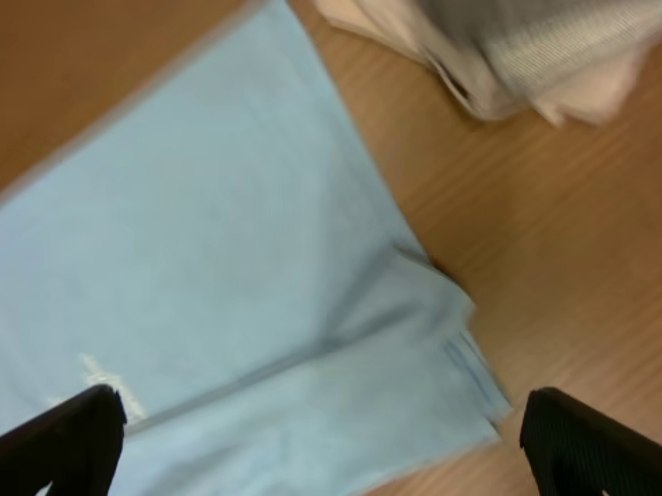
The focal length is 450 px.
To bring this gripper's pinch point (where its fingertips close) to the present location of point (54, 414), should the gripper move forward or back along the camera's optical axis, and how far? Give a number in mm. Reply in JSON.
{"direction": "back", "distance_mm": 19}

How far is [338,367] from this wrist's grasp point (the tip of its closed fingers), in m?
0.23

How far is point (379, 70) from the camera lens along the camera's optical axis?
11.52 inches

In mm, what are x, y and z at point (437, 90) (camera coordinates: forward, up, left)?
(290, 102, -69)

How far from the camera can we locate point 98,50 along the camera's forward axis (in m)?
0.31

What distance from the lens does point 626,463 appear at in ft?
0.21

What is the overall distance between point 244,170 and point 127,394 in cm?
19.8

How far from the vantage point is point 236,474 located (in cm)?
34.4

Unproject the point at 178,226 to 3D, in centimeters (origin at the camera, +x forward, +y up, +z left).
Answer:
(32.2, 1.5, 11.0)

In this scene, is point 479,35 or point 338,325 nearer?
point 479,35

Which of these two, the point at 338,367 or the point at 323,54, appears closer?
the point at 323,54

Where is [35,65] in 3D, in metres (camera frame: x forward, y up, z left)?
(0.318, 0.133, 0.215)

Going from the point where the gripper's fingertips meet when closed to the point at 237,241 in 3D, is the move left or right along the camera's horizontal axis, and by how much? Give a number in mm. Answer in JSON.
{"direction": "left", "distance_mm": 65}

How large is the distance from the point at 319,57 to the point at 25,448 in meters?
0.28

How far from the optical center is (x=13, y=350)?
35.1 centimetres

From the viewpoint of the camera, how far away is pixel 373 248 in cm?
30.9

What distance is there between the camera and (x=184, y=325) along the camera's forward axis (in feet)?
1.09

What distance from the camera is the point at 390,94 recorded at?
0.963 ft

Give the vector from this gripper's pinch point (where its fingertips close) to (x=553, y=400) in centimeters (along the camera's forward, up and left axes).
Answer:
(-1.0, 0.6, -4.4)

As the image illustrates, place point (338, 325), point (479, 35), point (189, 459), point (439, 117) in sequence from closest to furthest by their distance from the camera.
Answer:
point (479, 35), point (439, 117), point (338, 325), point (189, 459)

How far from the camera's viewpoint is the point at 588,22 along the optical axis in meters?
0.19

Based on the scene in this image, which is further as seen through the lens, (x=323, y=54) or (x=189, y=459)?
(x=189, y=459)

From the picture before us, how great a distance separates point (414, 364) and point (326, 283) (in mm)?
85

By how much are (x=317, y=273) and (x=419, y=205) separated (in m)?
0.08

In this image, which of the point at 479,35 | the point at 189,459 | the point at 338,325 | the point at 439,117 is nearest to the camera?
the point at 479,35

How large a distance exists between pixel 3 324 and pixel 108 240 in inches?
4.62

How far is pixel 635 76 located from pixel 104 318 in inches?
15.75
